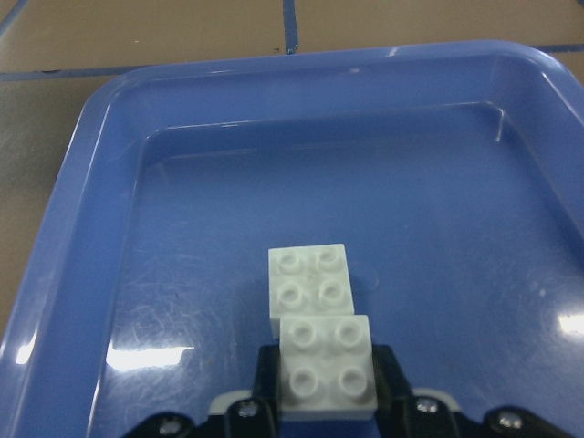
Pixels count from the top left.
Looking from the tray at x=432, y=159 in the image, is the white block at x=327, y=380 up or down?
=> down
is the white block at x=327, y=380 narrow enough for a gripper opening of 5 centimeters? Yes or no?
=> yes
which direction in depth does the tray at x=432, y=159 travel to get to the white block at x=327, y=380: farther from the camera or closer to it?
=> closer
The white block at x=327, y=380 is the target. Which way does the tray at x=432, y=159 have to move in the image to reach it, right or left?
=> left
